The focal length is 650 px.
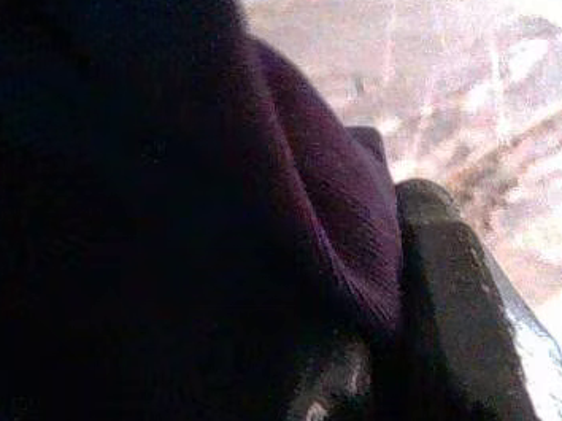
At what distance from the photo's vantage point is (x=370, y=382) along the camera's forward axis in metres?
0.06

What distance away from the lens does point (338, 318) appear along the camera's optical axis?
0.06 meters

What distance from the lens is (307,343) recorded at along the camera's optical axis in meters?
0.06

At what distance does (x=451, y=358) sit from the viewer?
58 millimetres

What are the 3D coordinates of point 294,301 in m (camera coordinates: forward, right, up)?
(0.064, 0.001, -0.009)

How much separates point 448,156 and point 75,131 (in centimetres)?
124.7

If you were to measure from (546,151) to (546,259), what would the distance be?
272 mm

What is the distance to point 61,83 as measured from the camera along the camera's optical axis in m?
0.06

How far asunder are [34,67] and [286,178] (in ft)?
0.09

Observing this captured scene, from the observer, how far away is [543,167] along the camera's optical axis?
1224 millimetres

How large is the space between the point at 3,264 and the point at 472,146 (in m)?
1.28

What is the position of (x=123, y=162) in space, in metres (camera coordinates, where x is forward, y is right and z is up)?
(0.066, -0.016, 0.005)

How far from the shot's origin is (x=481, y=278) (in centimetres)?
6.4

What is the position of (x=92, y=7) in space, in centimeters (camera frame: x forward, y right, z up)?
(6.0, -1.8, 1.9)

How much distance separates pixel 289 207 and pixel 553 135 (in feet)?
4.41

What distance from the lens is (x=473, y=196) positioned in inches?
46.61

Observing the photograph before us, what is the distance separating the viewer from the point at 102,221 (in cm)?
6.9

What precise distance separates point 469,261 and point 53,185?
4.4 cm
